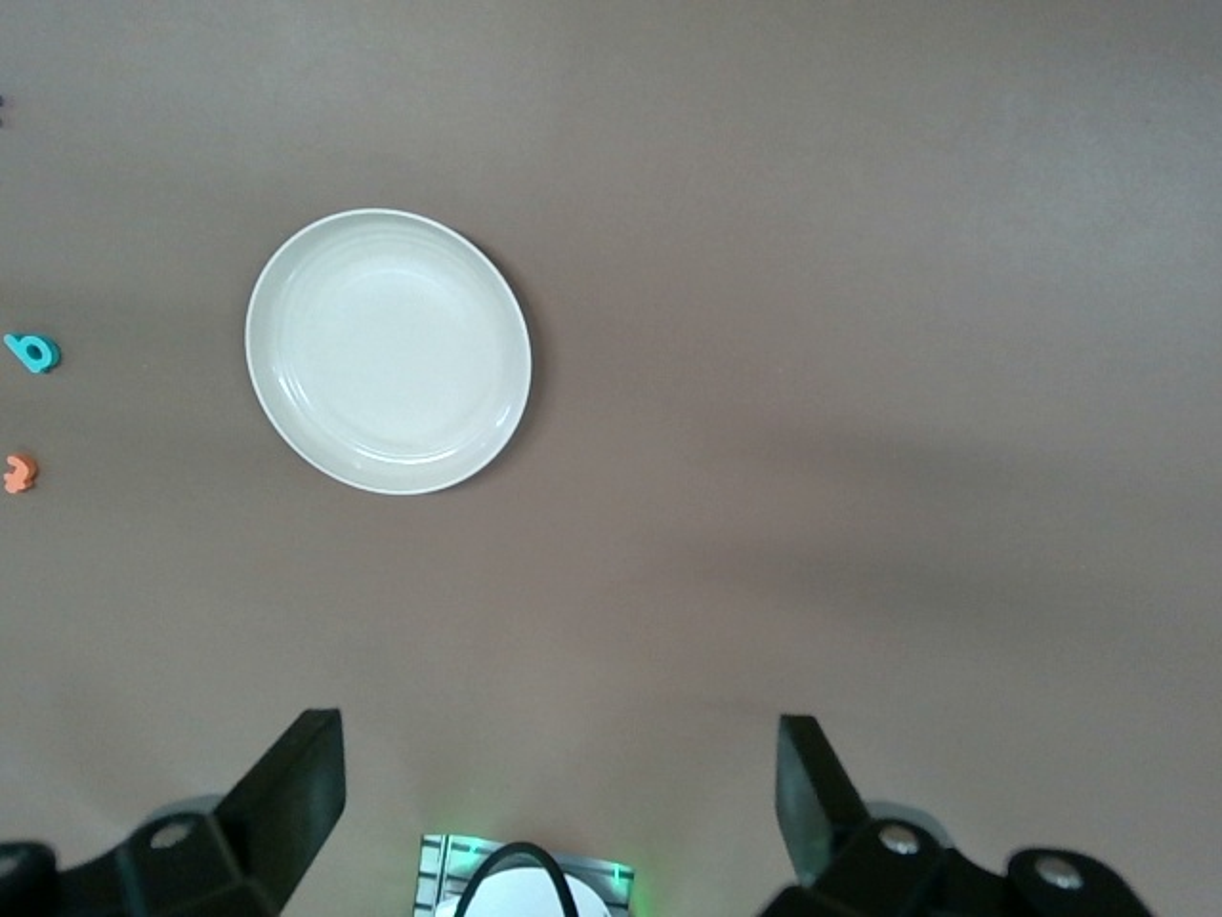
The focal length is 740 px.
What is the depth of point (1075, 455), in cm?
54.0
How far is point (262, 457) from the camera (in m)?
0.561
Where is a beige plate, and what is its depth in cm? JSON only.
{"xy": [386, 350], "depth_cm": 52.7}
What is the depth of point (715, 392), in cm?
53.4
